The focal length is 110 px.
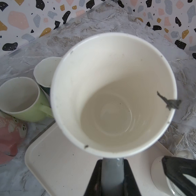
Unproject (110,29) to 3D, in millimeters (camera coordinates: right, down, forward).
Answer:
(60, -291, 528)

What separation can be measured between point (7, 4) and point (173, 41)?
0.69 meters

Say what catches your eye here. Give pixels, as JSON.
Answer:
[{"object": "empty mug", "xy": [112, 93]}]

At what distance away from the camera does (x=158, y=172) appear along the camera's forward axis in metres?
0.26

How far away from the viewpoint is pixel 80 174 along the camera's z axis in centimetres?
29.5

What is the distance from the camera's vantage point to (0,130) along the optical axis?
0.25 metres

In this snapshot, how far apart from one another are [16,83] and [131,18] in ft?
1.86

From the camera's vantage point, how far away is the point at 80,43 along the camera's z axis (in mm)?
86

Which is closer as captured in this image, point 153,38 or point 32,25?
point 32,25

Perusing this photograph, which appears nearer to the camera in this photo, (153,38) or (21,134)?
(21,134)

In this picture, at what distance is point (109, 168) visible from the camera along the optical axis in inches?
2.82

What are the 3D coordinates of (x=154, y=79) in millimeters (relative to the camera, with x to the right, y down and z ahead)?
(44, -14, 85)

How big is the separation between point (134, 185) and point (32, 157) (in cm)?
32.5

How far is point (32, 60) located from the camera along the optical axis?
441 millimetres

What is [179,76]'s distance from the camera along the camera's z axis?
1.424 ft

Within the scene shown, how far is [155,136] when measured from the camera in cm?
5.8

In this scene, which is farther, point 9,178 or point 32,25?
point 32,25

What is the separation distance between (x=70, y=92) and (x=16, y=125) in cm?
26.6
